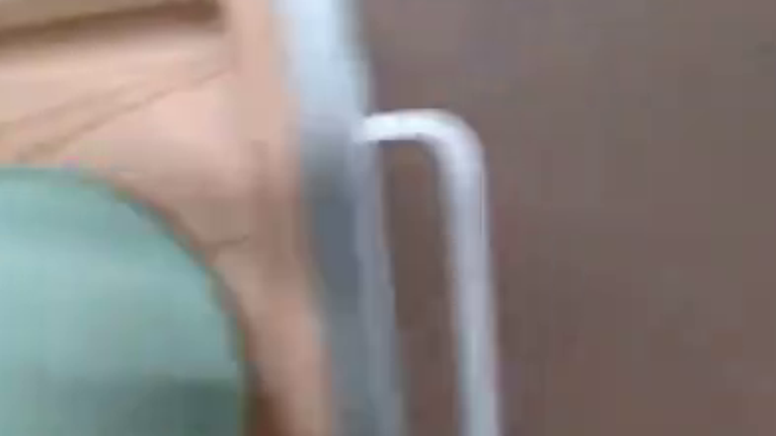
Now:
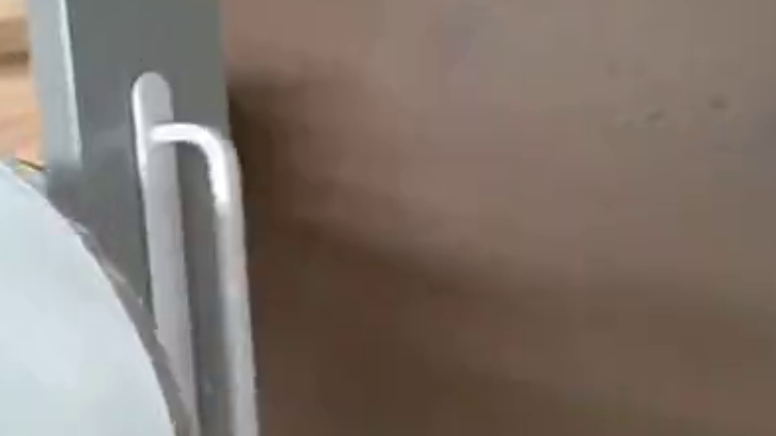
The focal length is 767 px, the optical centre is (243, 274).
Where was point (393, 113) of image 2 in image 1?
[425, 74]
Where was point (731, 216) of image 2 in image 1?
out of view
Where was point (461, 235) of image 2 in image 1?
[503, 204]
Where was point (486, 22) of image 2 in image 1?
out of view
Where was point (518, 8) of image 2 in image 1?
out of view
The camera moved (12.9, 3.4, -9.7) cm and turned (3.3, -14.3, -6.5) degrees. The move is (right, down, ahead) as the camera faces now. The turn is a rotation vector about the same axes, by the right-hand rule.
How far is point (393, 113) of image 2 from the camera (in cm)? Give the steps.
Same point in image 1: (425, 74)
Lens distortion: small
Corrected for the turn = (425, 74) rotated by (-3.3, 14.3, 6.5) degrees = (662, 138)
Disparity in x = 662 - 393 = 269 px
Pixels from centre = 662 - 243 = 419 px
Depth = (focal length × move right - pixels from centre × move ahead) / disparity = (767 × 12.9 - 419 × (-9.7)) / 269 = (9894.3 - (-4064.3)) / 269 = 13958.6 / 269 = 51.9 cm
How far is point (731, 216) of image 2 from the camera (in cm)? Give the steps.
Same point in image 1: out of view, so can't triangulate
Depth by eye ≈ 45.8 cm
